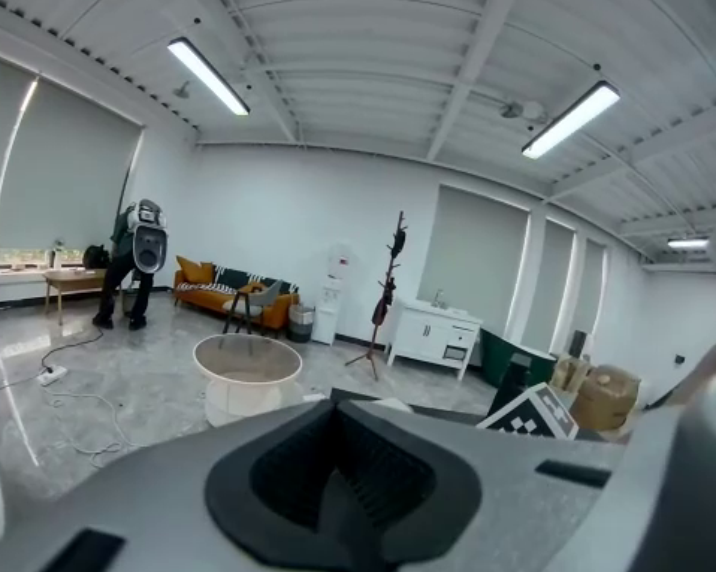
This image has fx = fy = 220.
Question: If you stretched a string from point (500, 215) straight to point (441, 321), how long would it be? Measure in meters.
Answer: 1.95 m

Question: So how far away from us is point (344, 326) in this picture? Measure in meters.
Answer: 3.22 m

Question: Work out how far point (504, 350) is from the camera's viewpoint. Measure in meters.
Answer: 2.54 m

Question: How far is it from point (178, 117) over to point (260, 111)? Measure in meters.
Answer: 1.58 m

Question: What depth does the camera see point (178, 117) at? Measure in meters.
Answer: 2.47 m

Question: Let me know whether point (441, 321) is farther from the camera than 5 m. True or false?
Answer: false

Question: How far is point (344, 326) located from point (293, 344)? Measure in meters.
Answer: 0.85 m

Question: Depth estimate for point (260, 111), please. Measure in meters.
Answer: 2.47 m

